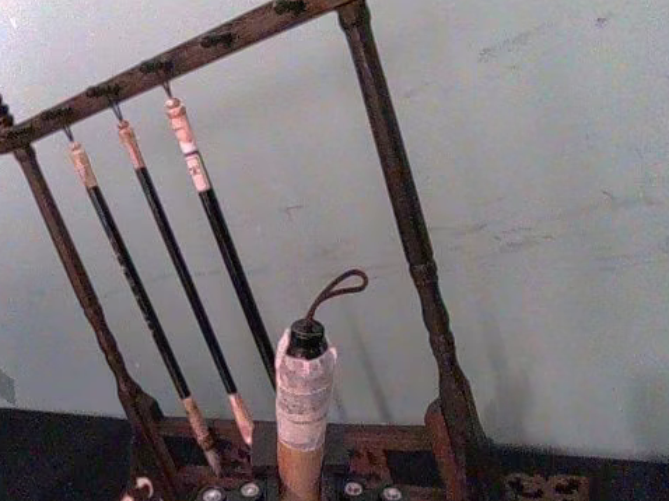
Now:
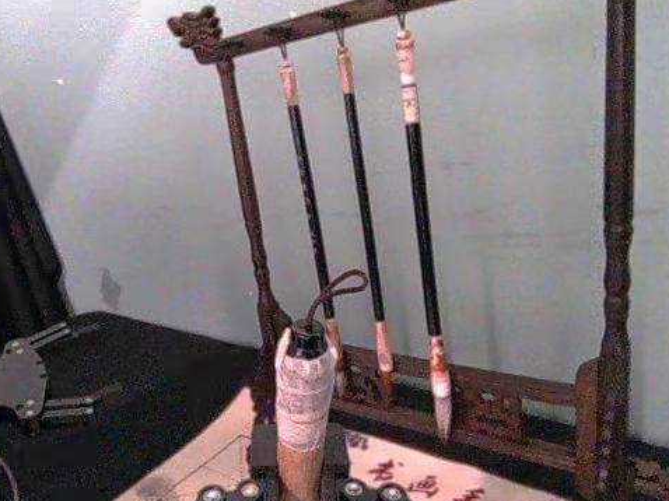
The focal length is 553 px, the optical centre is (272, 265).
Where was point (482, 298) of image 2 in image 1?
[351, 336]
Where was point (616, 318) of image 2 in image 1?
[444, 356]
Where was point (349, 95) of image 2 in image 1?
[141, 170]
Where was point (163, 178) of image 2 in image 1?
[25, 263]
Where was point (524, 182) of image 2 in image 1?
[358, 217]
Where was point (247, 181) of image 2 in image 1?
[73, 268]
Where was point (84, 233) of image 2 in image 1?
out of view
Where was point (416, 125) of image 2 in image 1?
[208, 192]
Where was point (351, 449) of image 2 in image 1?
out of view
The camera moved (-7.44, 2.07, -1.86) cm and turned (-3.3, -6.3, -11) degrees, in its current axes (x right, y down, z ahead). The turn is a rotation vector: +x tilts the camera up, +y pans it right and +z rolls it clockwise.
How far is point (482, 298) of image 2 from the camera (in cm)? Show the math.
Match in image 1: (351, 336)
Lens distortion: small
Corrected for the turn = (351, 336) rotated by (3.3, 6.3, 11) degrees = (401, 325)
Disparity in x = 401 − 482 = -81 px
Pixels from centre = 401 − 272 = 129 px
Depth = (focal length × move right − pixels from centre × move ahead) / disparity = (553 × (-7.44) − 129 × (-1.86)) / (-81) = (-4114.32 − (-239.94)) / (-81) = -3874.38 / (-81) = 47.8 cm
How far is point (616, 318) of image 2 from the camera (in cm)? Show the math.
Match in image 1: (444, 356)
Lens distortion: small
Corrected for the turn = (444, 356) rotated by (3.3, 6.3, 11) degrees = (492, 365)
Disparity in x = 492 − 616 = -124 px
Pixels from centre = 492 − 272 = 220 px
Depth = (focal length × move right − pixels from centre × move ahead) / disparity = (553 × (-7.44) − 220 × (-1.86)) / (-124) = (-4114.32 − (-409.2)) / (-124) = -3705.12 / (-124) = 29.9 cm
